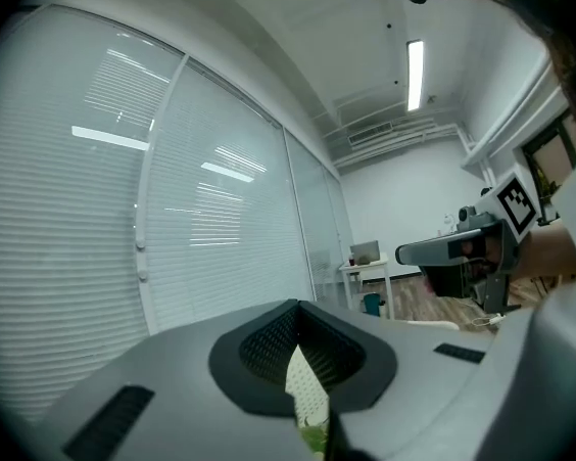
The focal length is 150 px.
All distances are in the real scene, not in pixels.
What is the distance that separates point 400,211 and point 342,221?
4.679 feet

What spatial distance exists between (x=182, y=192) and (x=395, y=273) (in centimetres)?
369.5

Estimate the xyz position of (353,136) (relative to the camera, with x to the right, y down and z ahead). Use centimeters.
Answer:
(134.4, -195.3, 271.2)

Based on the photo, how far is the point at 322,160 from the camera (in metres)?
2.369

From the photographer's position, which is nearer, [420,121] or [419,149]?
[420,121]

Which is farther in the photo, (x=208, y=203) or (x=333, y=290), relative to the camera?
(x=333, y=290)

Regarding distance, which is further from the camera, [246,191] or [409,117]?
[409,117]

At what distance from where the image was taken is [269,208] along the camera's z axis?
1.015 metres

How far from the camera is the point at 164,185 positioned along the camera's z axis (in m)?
0.498

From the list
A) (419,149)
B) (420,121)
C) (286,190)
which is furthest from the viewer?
(419,149)

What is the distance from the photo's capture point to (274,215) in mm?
1045

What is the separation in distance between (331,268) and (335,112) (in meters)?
2.731

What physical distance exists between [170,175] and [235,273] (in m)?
0.513

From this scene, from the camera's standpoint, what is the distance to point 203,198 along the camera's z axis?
0.640 meters

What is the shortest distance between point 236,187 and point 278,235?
41.5cm

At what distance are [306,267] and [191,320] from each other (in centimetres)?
94.3

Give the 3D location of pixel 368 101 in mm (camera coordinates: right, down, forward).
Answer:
(1452, -2393, 2114)

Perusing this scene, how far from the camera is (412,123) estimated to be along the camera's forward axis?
2157mm

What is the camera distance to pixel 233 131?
2.797 feet

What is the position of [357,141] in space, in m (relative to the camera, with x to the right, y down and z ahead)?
(1.399, -1.808, 2.666)

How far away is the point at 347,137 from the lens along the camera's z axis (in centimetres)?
266.4

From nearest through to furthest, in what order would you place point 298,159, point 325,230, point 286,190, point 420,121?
point 286,190 → point 298,159 → point 325,230 → point 420,121

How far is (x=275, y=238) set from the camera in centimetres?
100.6
